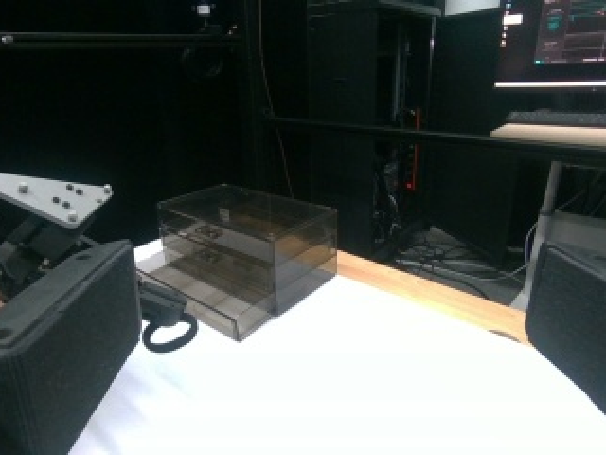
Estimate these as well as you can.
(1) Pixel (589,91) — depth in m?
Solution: 1.34 metres.
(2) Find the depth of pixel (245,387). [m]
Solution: 0.39 metres.
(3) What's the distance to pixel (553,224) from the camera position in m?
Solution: 1.52 metres.
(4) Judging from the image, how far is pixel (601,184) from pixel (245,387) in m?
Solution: 1.91 metres.
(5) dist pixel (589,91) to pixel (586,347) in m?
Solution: 1.59 metres.
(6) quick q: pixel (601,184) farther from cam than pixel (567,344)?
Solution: Yes.
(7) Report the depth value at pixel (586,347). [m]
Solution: 0.08 metres.
